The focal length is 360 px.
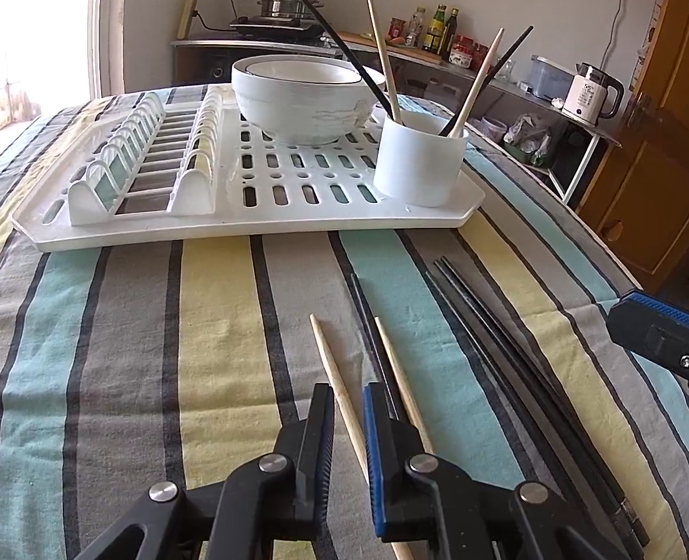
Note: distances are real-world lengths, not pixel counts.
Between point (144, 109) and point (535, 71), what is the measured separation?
5.087 ft

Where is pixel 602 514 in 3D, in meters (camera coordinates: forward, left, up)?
(0.120, -0.137, -0.122)

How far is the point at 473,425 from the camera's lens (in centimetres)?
15.6

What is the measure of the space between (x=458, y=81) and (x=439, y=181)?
1.481 m

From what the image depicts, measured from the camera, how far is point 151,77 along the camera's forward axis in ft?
3.742

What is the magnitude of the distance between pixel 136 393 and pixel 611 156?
5.495ft

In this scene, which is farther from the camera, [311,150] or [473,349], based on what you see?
[311,150]

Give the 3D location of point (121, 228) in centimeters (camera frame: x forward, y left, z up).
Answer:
(20.1, 14.7, 3.6)

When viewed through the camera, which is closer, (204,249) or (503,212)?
(204,249)

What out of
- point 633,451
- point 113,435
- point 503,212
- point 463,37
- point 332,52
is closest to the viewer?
point 113,435

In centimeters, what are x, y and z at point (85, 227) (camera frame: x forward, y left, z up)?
(19.7, 17.8, 3.9)

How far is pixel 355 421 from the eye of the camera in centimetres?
14.8

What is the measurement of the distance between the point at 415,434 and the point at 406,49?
137.4 cm

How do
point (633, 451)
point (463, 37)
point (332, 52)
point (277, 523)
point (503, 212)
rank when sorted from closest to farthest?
1. point (277, 523)
2. point (633, 451)
3. point (503, 212)
4. point (332, 52)
5. point (463, 37)

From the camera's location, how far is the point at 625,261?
1425mm

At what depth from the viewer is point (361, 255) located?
9.25 inches

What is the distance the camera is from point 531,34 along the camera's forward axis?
119.3 centimetres

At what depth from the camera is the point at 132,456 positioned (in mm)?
117

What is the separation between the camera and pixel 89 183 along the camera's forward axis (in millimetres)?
188

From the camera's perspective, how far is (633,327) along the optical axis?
0.342ft

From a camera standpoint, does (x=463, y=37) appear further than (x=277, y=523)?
Yes

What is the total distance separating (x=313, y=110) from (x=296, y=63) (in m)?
0.127

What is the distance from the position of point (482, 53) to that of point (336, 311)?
1656 mm
